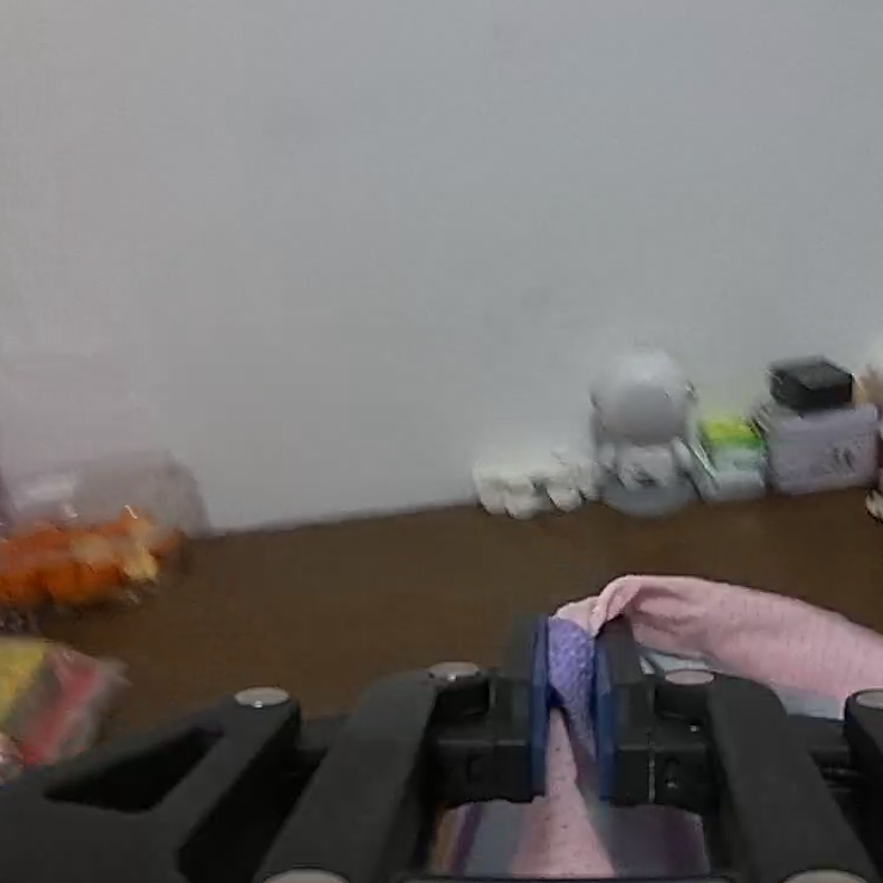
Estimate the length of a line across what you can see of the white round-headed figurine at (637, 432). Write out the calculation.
Actual size ≈ 8.2 cm
Edge pixels: (594, 432), (687, 432)
Size in pixels = 687 - 594 = 93 px
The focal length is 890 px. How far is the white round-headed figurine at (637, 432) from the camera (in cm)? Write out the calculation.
Distance from the camera = focal length · actual size / size in pixels = 890 · 8.2 / 93 = 78.5 cm
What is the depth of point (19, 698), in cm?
49.5
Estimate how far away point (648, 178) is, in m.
0.74
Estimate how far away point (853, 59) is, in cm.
71.7
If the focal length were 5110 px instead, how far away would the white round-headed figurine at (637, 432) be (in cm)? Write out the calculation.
Distance from the camera = focal length · actual size / size in pixels = 5110 · 8.2 / 93 = 450.6 cm
